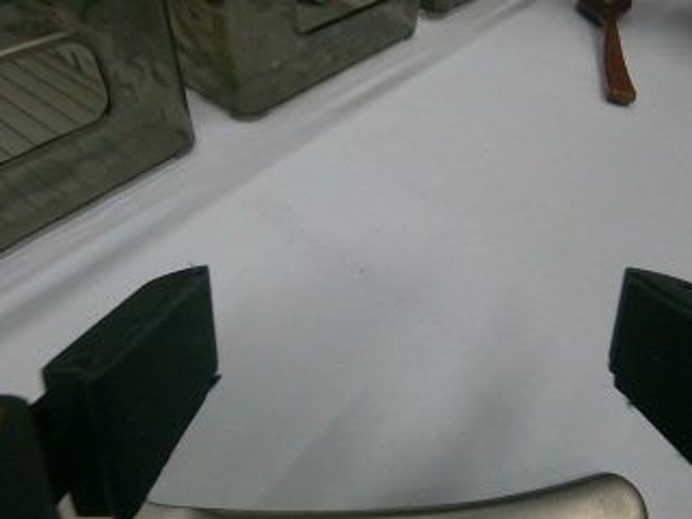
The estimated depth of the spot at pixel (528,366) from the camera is 151 mm.
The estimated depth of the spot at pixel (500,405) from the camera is 142 mm.
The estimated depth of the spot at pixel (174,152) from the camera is 206 mm.
